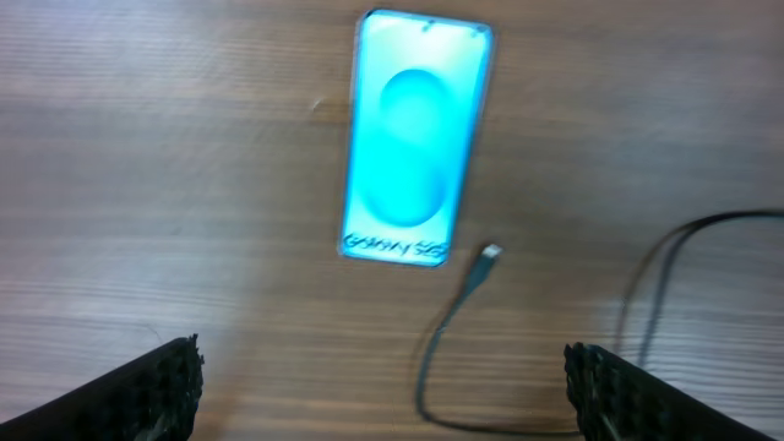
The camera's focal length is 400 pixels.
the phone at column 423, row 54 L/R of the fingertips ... right
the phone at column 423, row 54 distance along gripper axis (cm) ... 16
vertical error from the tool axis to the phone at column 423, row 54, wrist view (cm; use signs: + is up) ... 6
